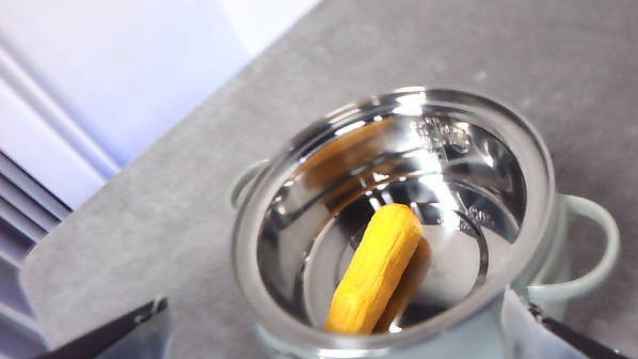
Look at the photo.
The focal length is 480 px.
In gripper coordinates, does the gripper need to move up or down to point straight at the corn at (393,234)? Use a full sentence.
To aim directly at the corn at (393,234), the end effector must shift, in its own frame, down.
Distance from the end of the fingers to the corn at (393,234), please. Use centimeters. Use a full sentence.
The corn at (393,234) sits 24.9cm from the gripper's fingertips.
